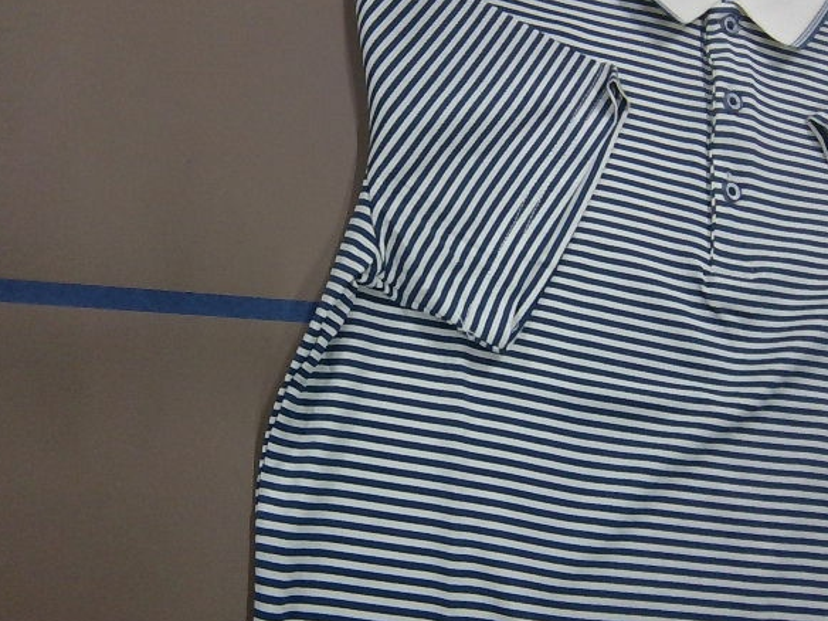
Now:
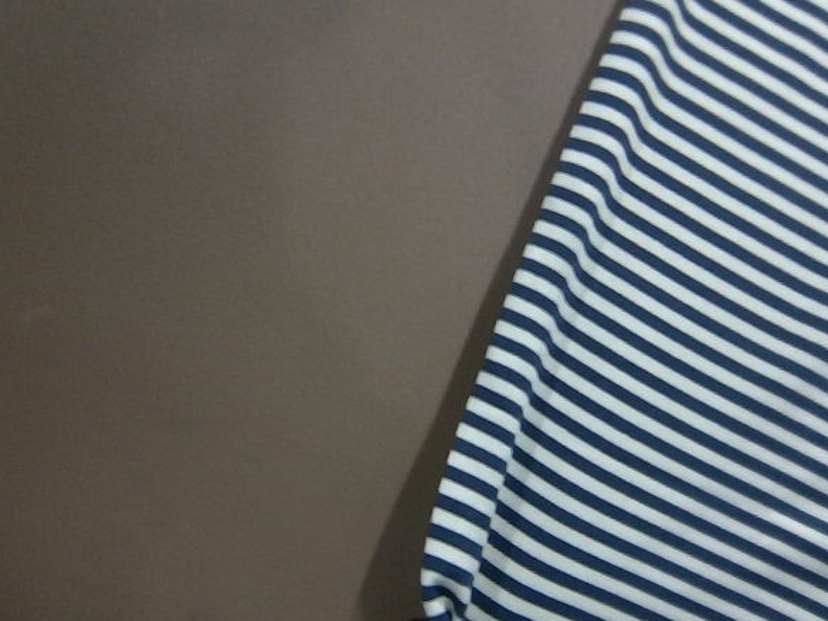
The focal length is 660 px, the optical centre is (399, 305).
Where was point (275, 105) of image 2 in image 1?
out of view
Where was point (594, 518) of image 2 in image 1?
out of view
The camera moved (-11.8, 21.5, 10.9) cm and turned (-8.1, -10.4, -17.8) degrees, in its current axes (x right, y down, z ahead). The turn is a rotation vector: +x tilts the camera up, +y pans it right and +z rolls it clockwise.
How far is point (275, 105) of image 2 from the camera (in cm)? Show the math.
Same point in image 1: out of view, so can't triangulate
Depth: about 17.6 cm
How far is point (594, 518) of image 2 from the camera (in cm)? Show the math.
Same point in image 1: out of view, so can't triangulate
Depth: about 18.6 cm
